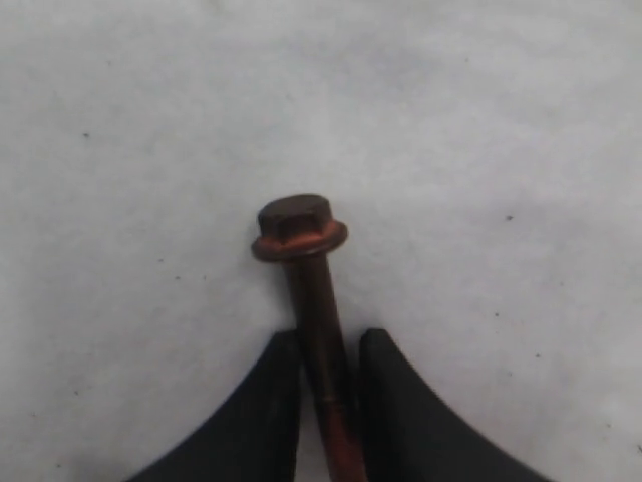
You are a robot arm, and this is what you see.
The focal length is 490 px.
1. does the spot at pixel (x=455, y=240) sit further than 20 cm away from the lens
No
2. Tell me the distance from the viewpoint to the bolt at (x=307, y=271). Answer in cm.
About 10.3 cm
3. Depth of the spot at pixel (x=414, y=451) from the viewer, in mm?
About 65 mm
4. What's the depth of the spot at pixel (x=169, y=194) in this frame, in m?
About 0.107 m
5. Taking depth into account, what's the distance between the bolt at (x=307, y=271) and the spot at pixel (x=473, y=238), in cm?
About 3.9 cm
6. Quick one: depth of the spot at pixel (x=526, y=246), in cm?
About 11.3 cm
